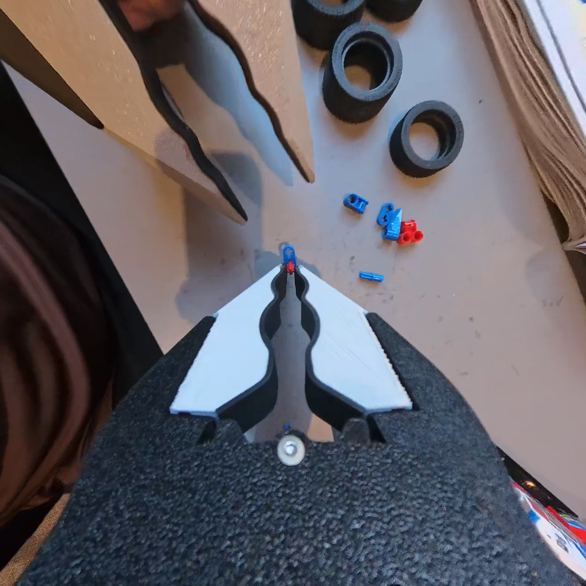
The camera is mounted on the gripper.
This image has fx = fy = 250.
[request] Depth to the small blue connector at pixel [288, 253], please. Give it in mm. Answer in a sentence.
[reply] Along the camera's viewing axis, the small blue connector at pixel [288, 253] is 161mm out.
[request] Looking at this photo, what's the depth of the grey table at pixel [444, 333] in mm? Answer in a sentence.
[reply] The range from the camera to the grey table at pixel [444, 333] is 184mm.
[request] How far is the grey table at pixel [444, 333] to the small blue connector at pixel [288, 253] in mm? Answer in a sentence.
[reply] The grey table at pixel [444, 333] and the small blue connector at pixel [288, 253] are 131mm apart.
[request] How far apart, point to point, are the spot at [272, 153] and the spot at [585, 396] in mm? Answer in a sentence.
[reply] Taking depth into account, the spot at [272, 153] and the spot at [585, 396] are 310mm apart.
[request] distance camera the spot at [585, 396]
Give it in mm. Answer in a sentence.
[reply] The camera is separated from the spot at [585, 396] by 201mm.
